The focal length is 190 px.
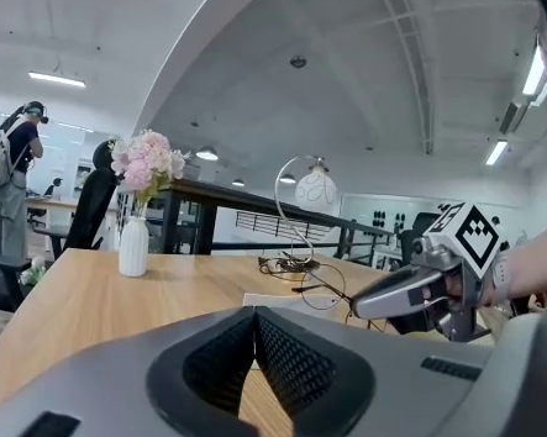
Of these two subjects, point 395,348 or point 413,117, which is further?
point 413,117

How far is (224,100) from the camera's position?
337.0cm

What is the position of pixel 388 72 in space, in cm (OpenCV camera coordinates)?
(186.8, -225.7, 227.7)

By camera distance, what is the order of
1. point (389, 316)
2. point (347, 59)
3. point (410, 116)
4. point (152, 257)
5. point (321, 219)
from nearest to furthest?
point (389, 316) < point (152, 257) < point (321, 219) < point (347, 59) < point (410, 116)

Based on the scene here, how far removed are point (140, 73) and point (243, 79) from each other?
2.02 metres

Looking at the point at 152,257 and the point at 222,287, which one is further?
the point at 152,257

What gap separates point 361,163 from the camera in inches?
215.12

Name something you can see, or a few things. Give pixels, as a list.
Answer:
- glasses (324,289)

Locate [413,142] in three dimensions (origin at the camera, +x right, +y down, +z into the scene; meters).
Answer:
(3.590, -1.883, 4.061)

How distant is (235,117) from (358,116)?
2747 mm

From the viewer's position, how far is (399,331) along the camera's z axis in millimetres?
205

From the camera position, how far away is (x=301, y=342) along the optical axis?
69 millimetres

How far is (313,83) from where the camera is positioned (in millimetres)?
2817

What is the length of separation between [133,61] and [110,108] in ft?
5.22

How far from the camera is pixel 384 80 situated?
8.108ft

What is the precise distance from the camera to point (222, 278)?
454 mm

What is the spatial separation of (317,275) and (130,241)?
1.884 feet

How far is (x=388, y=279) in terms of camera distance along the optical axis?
0.24 metres
